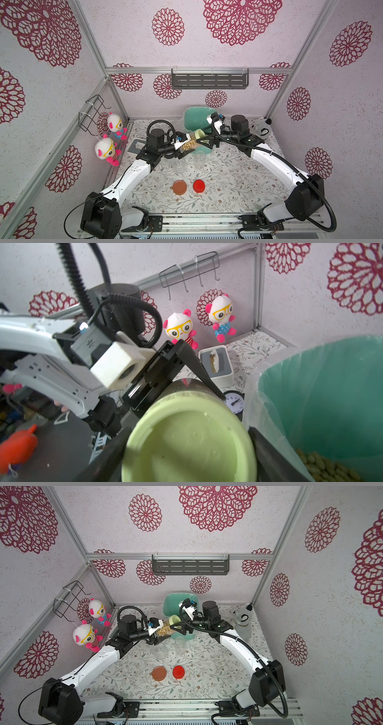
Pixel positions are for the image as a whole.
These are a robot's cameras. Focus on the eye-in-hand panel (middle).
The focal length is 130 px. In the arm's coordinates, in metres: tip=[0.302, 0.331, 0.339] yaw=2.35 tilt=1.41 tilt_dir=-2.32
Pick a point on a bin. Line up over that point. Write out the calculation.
Bin: pixel (331, 468)
Going straight down, the gripper lands at: (190, 436)
Offset right in the picture ≈ 0.200 m
Offset up in the picture ≈ 0.042 m, after correcting for the viewing angle (in raw pixels, the point is below the landing spot)
Picture right, in the arm's axes = (cos(yaw), sin(yaw)) = (cos(2.35), sin(2.35)) = (-0.703, 0.711)
Picture up, in the arm's axes = (-sin(yaw), cos(yaw)) = (-0.711, -0.703)
Move = offset right × picture right + offset up × picture up = 0.200 × (-0.703, 0.711) + 0.042 × (-0.711, -0.703) = (-0.170, 0.113) m
Goal = tip + move = (0.302, 0.331) + (-0.170, 0.113) = (0.132, 0.444) m
Distance to move = √((-0.170)² + 0.113²) = 0.204 m
Lined up before moving (within 0.02 m)? 0.204 ≥ 0.02, so no
